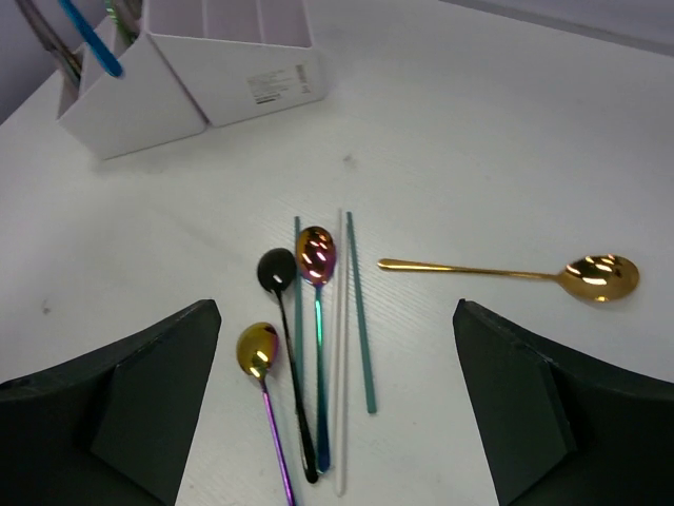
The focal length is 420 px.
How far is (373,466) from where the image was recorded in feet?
1.04

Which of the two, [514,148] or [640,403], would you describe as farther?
[514,148]

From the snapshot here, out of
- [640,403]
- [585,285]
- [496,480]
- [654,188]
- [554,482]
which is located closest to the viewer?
[640,403]

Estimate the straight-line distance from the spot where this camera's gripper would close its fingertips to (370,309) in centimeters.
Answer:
22.5

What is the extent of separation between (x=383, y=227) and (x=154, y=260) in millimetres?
240

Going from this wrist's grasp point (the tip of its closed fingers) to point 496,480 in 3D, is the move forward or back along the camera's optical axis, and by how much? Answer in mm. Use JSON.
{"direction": "back", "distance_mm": 41}

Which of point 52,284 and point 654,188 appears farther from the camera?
point 52,284

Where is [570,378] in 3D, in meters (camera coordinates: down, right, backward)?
(0.023, 0.043, -0.075)

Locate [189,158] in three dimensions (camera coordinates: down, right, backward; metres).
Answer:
(-0.108, -0.168, -0.481)

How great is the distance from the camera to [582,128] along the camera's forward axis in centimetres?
40.6

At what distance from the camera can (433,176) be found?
413 millimetres

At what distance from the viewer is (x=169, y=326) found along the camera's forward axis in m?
0.11

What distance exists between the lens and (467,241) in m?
0.38

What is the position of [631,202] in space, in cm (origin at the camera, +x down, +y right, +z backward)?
(-4.3, 26.6, -36.6)

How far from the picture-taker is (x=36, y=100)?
1.896 ft

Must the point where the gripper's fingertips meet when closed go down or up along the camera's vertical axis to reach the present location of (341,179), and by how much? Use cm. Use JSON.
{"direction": "up", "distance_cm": 9.5}

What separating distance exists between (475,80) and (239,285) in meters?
0.34

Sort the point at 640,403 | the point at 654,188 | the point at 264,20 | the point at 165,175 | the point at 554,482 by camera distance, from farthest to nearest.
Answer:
the point at 165,175
the point at 264,20
the point at 654,188
the point at 554,482
the point at 640,403

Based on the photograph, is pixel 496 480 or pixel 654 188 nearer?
pixel 496 480

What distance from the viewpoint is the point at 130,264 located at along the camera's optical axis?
436 mm

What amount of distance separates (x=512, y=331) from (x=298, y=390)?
0.876ft

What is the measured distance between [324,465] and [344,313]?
12.2 centimetres

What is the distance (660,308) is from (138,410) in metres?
0.39

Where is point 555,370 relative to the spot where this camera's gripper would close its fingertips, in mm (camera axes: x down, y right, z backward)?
(3, 44, 68)

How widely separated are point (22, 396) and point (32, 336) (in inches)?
17.62

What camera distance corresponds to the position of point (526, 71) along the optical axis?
44.7cm

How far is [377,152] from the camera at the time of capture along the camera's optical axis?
438 millimetres
